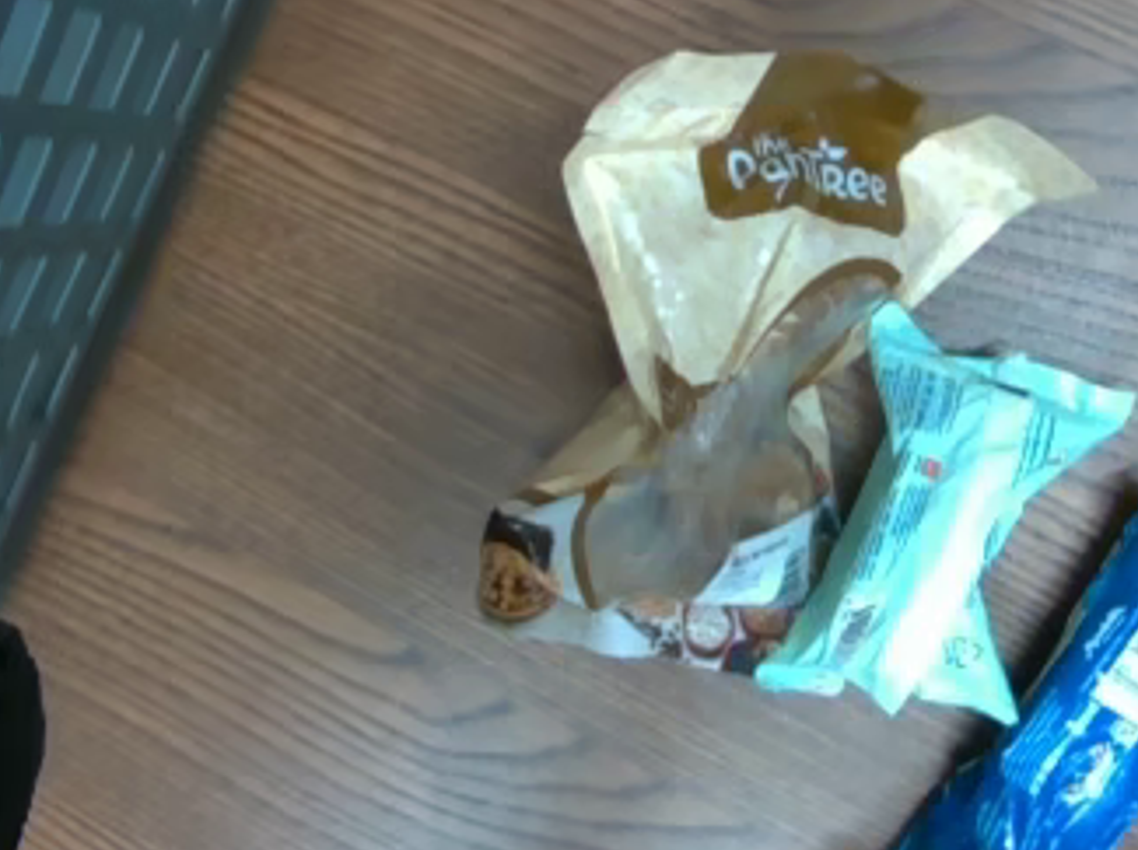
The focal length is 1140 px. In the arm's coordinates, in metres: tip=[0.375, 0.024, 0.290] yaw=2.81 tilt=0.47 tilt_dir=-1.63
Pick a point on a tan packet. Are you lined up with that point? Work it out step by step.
Tan packet: at (786, 197)
Going straight down, the gripper lands at: (728, 412)
Offset right in the picture ≈ 0.015 m
Offset up in the picture ≈ 0.058 m
Picture right, in the arm's axes = (cos(yaw), sin(yaw)) = (cos(2.81), sin(2.81)) = (-0.946, 0.326)
Picture up, in the arm's axes = (-sin(yaw), cos(yaw)) = (-0.326, -0.946)
Move = offset right · picture right + offset up · picture up = 0.015 · (-0.946, 0.326) + 0.058 · (-0.326, -0.946) = (-0.033, -0.050) m
New position = tip + move = (0.375, 0.024) + (-0.033, -0.050) = (0.342, -0.026) m
Distance to move = √((-0.033)² + (-0.050)²) = 0.060 m
Lined up (within 0.02 m)? 0.060 ≥ 0.02, so no
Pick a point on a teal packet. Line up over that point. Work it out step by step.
Teal packet: at (996, 421)
Going straight down, the gripper lands at: (728, 412)
Offset right in the picture ≈ 0.077 m
Offset up in the picture ≈ -0.005 m
Picture right, in the arm's axes = (cos(yaw), sin(yaw)) = (cos(2.81), sin(2.81)) = (-0.946, 0.326)
Picture up, in the arm's axes = (-sin(yaw), cos(yaw)) = (-0.326, -0.946)
Move = offset right · picture right + offset up · picture up = 0.077 · (-0.946, 0.326) + (-0.005) · (-0.326, -0.946) = (-0.071, 0.030) m
New position = tip + move = (0.375, 0.024) + (-0.071, 0.030) = (0.304, 0.054) m
Distance to move = √((-0.071)² + 0.030²) = 0.077 m
Lined up to begin with (within 0.02 m)? 0.077 ≥ 0.02, so no
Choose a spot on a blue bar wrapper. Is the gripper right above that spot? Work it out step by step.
Blue bar wrapper: at (1027, 816)
Going straight down, the gripper lands at: (728, 412)
Offset right in the picture ≈ 0.090 m
Offset up in the picture ≈ -0.126 m
Picture right, in the arm's axes = (cos(yaw), sin(yaw)) = (cos(2.81), sin(2.81)) = (-0.946, 0.326)
Picture up, in the arm's axes = (-sin(yaw), cos(yaw)) = (-0.326, -0.946)
Move = offset right · picture right + offset up · picture up = 0.090 · (-0.946, 0.326) + (-0.126) · (-0.326, -0.946) = (-0.044, 0.149) m
New position = tip + move = (0.375, 0.024) + (-0.044, 0.149) = (0.331, 0.173) m
Distance to move = √((-0.044)² + 0.149²) = 0.155 m
Lined up (within 0.02 m)? 0.155 ≥ 0.02, so no
